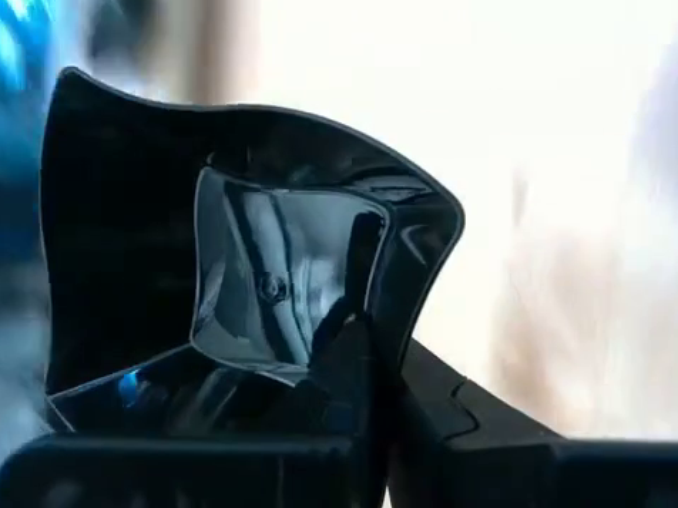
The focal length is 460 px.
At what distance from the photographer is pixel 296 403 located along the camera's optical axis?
0.211 ft

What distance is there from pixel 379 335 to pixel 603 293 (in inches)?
5.93

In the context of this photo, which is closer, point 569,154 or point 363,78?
point 569,154

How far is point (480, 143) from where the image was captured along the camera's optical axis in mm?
233

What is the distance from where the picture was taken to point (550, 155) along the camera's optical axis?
0.707ft

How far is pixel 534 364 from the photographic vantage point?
21.9cm

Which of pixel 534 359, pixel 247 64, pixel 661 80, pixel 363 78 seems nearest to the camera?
pixel 661 80

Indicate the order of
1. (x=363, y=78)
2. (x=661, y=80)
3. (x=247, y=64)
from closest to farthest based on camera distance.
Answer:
(x=661, y=80), (x=363, y=78), (x=247, y=64)

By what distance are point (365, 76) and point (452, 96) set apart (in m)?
0.054

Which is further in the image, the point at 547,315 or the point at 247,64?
the point at 247,64

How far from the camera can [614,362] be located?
202 millimetres

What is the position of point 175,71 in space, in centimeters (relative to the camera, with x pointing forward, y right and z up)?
(35.6, -12.9, 14.4)

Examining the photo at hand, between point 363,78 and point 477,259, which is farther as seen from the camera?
point 363,78

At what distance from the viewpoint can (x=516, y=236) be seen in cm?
22.4

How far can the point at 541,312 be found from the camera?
21.8cm

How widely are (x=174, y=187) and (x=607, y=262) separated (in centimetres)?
17.9

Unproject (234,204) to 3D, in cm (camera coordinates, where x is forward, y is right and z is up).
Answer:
(12.8, -2.9, 1.4)

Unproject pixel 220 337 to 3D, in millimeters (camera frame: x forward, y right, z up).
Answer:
(134, -35, -25)

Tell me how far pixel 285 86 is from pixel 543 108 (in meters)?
0.159

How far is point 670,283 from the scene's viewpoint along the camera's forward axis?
7.53 inches

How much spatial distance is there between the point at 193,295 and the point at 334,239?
48 millimetres

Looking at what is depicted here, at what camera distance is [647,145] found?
7.70 inches

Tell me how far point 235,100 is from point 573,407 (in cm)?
27.9
